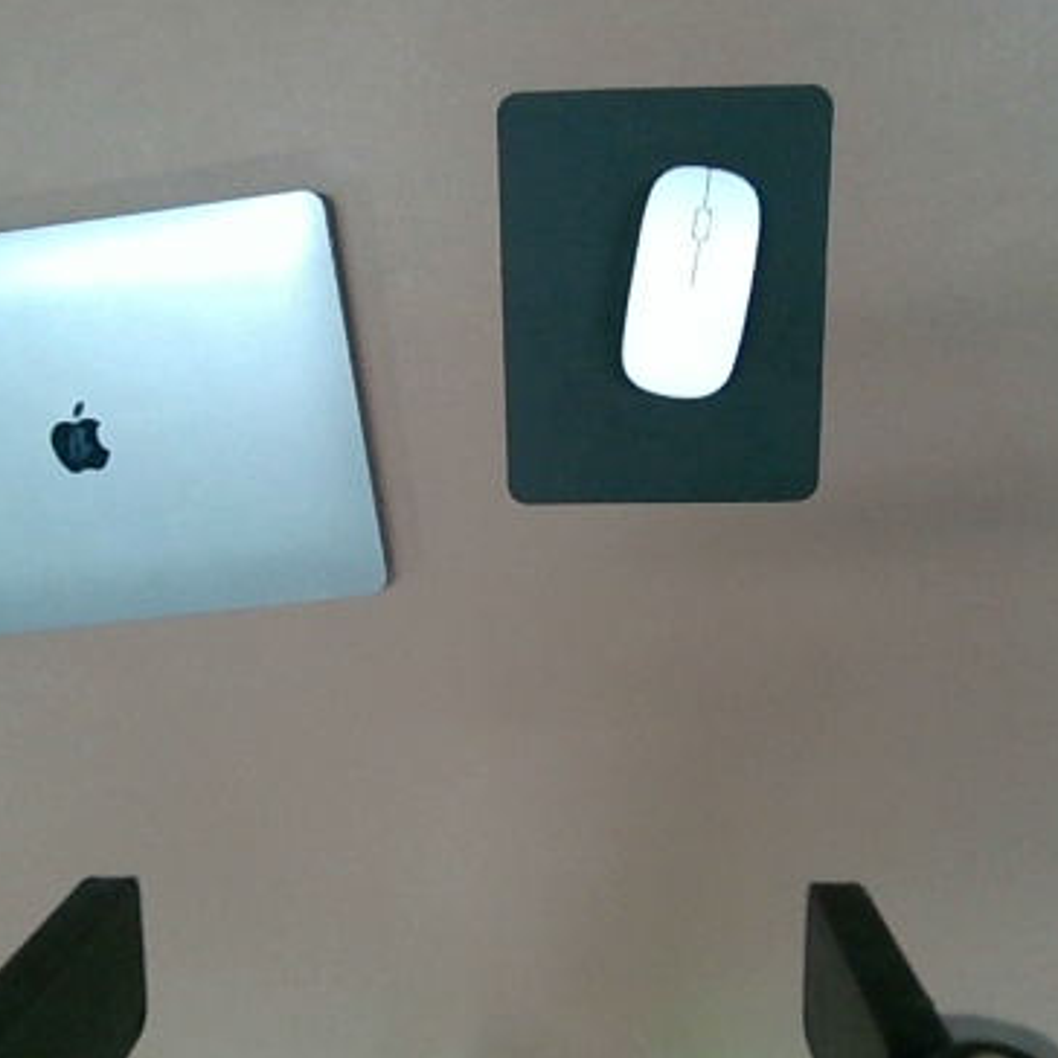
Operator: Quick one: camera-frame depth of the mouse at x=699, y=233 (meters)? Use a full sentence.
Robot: Along the camera's viewing axis, the mouse at x=699, y=233 is 0.543m out.
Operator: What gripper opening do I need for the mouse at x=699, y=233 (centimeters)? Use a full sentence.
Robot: A grasp on the mouse at x=699, y=233 requires a jaw opening of about 5.7cm.
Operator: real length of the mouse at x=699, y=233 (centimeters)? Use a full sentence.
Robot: The overall length of the mouse at x=699, y=233 works out to 11.2cm.
